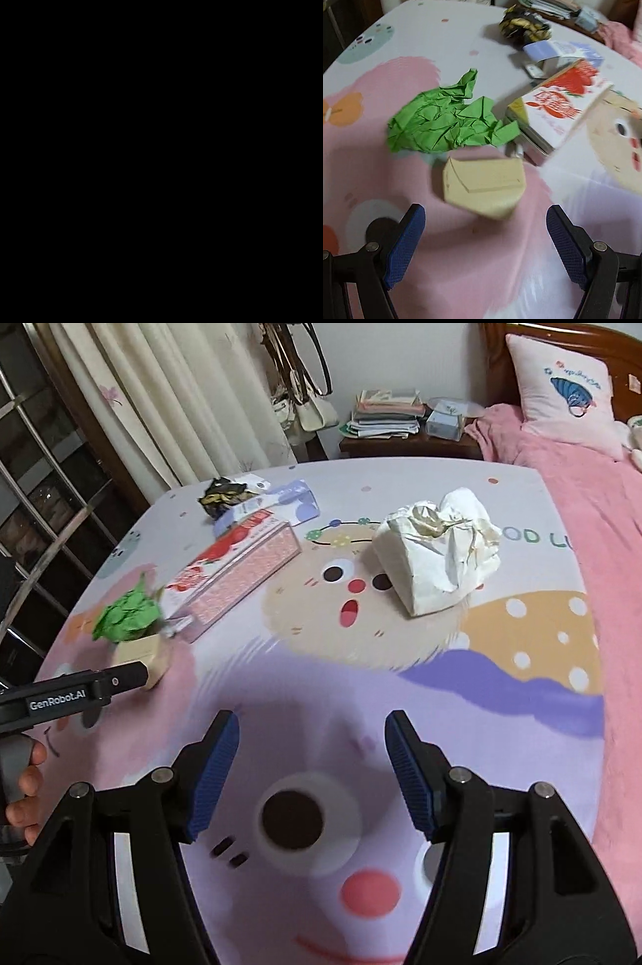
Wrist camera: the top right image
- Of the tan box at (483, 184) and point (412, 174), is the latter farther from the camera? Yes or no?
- yes
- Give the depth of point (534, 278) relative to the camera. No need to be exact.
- Approximately 13 centimeters.
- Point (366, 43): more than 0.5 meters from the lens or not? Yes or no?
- no
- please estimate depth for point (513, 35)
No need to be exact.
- Point (513, 35) sits about 21 centimeters away.
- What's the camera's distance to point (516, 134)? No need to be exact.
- I'd say 14 centimeters.
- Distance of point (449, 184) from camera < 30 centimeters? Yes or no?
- yes
